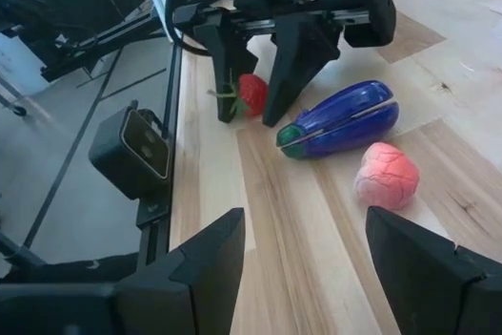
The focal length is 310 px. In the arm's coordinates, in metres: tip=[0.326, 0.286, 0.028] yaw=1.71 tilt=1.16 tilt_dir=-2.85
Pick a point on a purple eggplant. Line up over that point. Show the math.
Purple eggplant: pixel (345, 118)
Spot straight below the gripper: (334, 273)
Gap right in the image ~ 0.021 m
Gap up in the image ~ 0.077 m
Image right, in the arm's axes = (cos(yaw), sin(yaw)) = (cos(1.71), sin(1.71)) = (-0.139, 0.990)
Image up, in the arm's axes = (-sin(yaw), cos(yaw)) = (-0.990, -0.139)
Move = gap right * image right + gap up * image up = 0.021 * (-0.139, 0.990) + 0.077 * (-0.990, -0.139) = (-0.079, 0.010) m
Goal = tip + move = (0.326, 0.286) + (-0.079, 0.010) = (0.247, 0.296) m
Length of the move = sqrt((-0.079)**2 + 0.010**2) = 0.080 m
Lined up already (within 0.02 m)? 0.080 >= 0.02, so no
